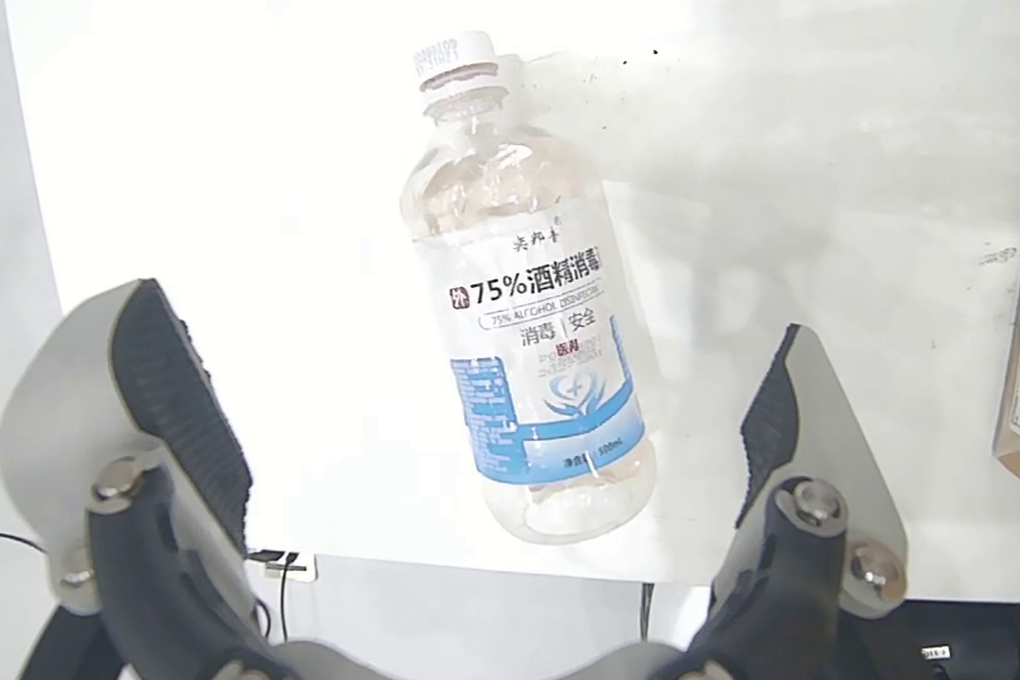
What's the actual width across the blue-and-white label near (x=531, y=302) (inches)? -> My estimate is 2.2 inches.
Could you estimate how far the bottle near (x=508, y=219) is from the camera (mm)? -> The depth is 184 millimetres.
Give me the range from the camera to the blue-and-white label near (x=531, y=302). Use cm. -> 18.9 centimetres, roughly.
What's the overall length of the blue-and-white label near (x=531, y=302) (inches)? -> I'd say 3.5 inches.
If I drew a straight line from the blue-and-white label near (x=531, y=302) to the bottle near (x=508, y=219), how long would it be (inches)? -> It's about 1.1 inches.
